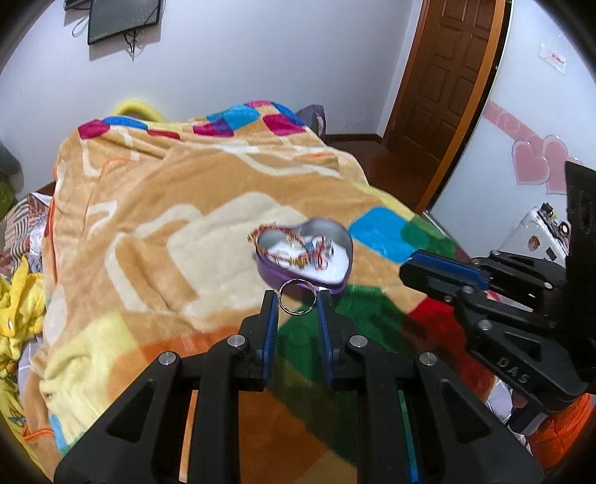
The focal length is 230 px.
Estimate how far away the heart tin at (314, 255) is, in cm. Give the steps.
Real size ≈ 9.5 cm
Endpoints: (254, 249), (353, 259)
Apparent size = √((353 - 254)² + (259 - 249)²) = 100 px
Distance = focal length · real size / apparent size = 230 · 9.5 / 100 = 21.9 cm
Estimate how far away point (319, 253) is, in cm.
23.4
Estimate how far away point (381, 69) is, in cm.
143.9
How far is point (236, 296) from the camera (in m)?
0.208
